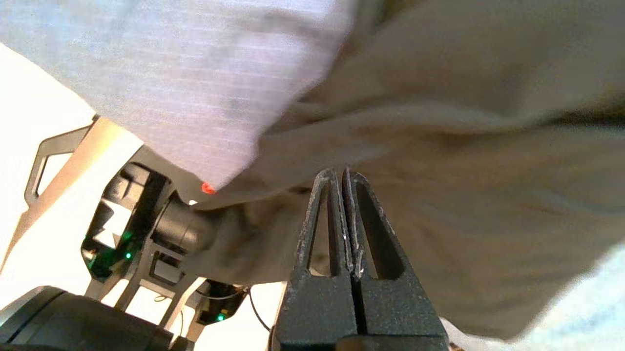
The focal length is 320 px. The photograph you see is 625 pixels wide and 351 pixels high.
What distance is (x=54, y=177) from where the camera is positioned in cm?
57.4

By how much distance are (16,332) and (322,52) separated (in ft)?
1.201

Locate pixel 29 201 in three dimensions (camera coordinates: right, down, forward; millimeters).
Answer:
(-531, 46, 586)

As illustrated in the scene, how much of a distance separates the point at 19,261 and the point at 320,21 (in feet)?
2.497

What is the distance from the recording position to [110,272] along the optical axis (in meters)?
0.673

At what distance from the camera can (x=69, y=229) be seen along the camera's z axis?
1.910 feet

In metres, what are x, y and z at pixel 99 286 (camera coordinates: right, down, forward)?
(-0.448, 0.233, 0.658)

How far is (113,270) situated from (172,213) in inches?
8.39

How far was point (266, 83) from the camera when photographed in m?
0.194

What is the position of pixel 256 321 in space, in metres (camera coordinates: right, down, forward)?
(-0.117, 0.306, 0.661)

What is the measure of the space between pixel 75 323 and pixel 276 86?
12.48 inches

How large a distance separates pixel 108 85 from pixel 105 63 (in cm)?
1.3

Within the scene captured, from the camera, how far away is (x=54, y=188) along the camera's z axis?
572 millimetres

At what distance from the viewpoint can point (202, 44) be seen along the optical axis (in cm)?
18.7

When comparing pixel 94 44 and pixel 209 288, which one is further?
pixel 209 288

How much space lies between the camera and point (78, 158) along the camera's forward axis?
547mm

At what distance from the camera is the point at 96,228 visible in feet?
1.992

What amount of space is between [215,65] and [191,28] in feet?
0.082

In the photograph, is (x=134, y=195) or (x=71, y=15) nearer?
(x=71, y=15)

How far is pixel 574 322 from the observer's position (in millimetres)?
255
